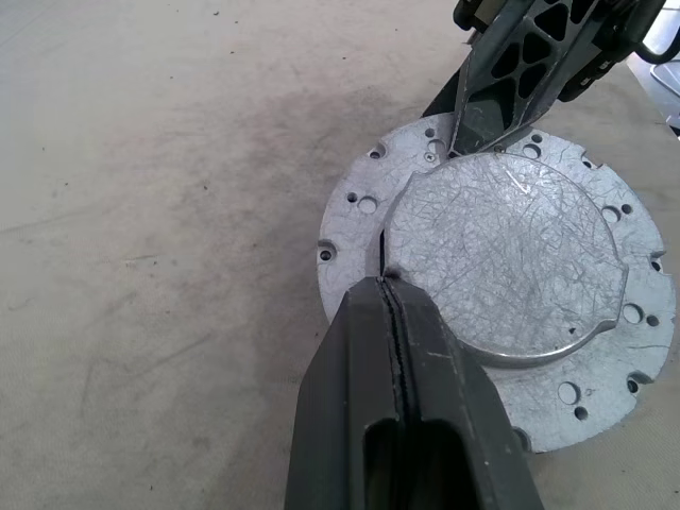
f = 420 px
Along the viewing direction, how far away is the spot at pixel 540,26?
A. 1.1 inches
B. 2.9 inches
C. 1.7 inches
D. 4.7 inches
D.
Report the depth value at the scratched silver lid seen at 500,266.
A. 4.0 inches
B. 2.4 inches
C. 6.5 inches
A.
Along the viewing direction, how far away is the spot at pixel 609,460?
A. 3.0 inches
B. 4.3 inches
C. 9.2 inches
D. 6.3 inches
B.
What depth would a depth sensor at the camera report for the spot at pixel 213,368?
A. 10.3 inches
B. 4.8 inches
B.
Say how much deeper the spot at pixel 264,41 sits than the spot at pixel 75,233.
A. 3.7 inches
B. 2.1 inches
A.
